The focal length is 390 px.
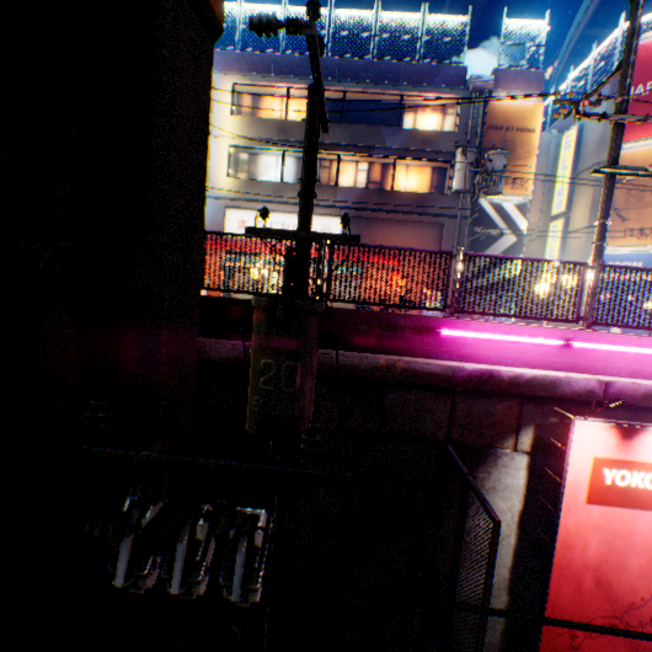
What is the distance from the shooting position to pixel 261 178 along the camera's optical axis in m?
21.3

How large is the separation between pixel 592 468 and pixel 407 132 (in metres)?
17.9

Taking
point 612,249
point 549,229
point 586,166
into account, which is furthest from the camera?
point 549,229

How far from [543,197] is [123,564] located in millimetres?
26205

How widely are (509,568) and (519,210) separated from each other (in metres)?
17.1

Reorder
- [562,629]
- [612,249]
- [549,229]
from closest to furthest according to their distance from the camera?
[562,629]
[612,249]
[549,229]

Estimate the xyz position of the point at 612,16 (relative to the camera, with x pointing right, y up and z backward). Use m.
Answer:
(22.15, 23.89, -31.26)

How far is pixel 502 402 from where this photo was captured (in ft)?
22.4

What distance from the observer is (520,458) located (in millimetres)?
6893

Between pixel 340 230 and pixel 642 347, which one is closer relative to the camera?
pixel 642 347

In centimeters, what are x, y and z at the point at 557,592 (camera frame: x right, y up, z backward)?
(386, -443, -633)

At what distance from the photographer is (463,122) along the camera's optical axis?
1952cm

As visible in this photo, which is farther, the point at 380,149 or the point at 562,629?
the point at 380,149

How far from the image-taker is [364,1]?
31.7 m

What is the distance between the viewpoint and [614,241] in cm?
1836

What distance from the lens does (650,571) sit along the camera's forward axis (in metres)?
6.21

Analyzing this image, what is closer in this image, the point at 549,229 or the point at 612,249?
the point at 612,249

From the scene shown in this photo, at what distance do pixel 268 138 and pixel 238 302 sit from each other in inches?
616

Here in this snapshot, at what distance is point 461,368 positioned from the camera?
21.8ft

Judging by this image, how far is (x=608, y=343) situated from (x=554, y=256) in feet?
55.5

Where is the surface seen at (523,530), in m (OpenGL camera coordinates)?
(3.60, -3.73, -6.98)

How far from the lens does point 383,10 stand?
32.4m

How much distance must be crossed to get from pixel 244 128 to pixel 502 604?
21.3 metres
